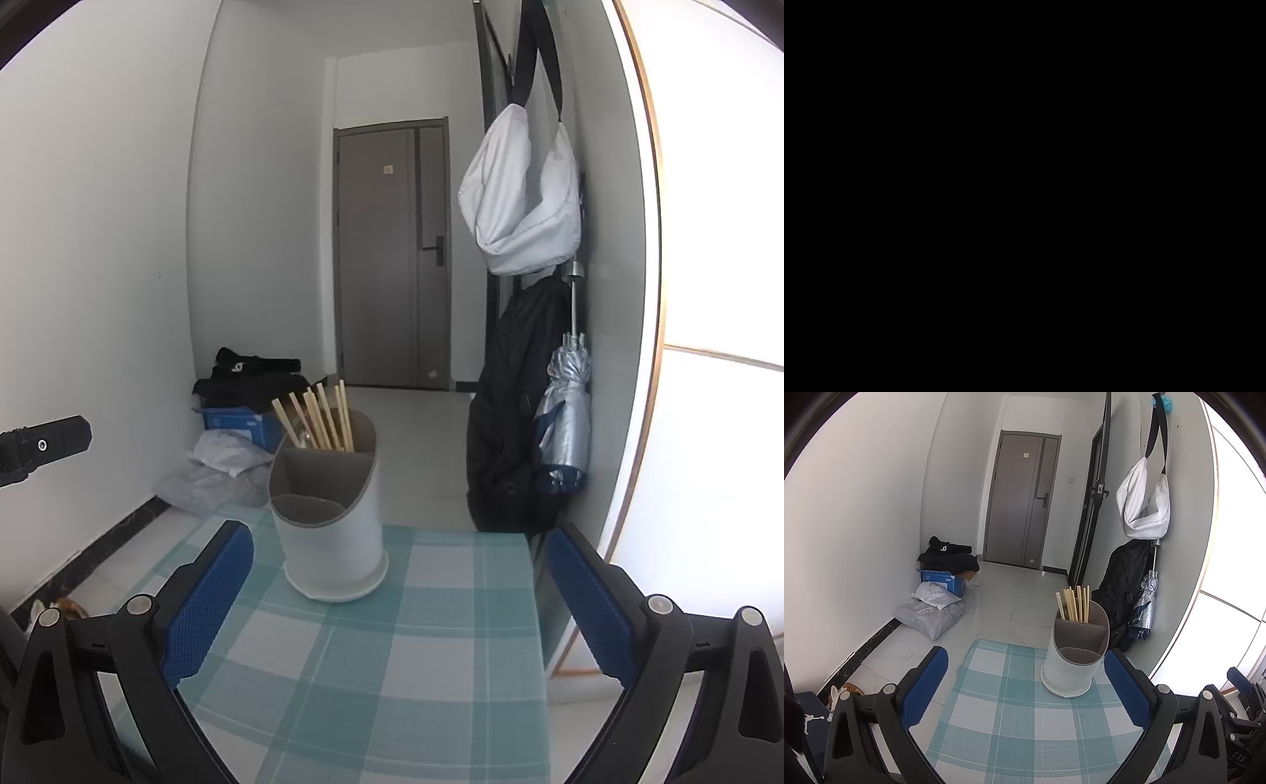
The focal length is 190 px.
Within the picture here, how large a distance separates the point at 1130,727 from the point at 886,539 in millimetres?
1273

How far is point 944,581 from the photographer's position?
1.259m

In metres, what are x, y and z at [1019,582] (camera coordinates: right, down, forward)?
(-0.057, -0.173, 2.073)

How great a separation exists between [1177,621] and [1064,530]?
2.203 m

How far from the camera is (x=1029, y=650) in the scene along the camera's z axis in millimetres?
467

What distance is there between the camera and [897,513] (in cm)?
81.9

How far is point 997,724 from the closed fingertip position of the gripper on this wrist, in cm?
22.7

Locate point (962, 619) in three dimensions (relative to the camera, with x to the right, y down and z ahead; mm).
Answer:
(-436, 151, 1243)

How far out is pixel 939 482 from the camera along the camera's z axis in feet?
3.865

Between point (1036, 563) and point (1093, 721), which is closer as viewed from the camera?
point (1093, 721)

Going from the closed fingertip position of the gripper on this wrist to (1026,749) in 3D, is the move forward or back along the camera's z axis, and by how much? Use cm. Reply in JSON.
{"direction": "forward", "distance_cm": 9.2}

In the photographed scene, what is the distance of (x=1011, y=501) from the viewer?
7.456 feet

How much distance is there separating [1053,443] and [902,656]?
2.820m

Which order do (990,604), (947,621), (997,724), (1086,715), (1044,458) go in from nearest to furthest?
1. (997,724)
2. (1086,715)
3. (947,621)
4. (990,604)
5. (1044,458)

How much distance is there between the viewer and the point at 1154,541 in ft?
1.612

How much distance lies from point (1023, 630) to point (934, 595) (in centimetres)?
64.9

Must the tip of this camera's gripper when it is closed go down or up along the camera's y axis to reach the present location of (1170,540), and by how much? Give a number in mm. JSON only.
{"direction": "up", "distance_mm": 219}

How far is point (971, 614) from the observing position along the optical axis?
1.325 m

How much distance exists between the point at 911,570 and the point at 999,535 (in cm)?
161.1

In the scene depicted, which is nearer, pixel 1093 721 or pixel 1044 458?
pixel 1093 721

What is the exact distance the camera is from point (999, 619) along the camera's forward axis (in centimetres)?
133.3

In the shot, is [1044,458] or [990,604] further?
[1044,458]

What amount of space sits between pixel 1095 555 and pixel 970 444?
65.94 inches

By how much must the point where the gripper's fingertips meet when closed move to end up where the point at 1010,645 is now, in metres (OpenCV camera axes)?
(-0.037, 0.088, 0.340)

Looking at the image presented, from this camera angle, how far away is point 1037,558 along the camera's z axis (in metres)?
2.578

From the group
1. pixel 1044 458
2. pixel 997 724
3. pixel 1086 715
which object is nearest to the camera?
pixel 997 724

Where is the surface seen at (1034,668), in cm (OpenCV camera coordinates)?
(2.2, 16.2, 40.5)
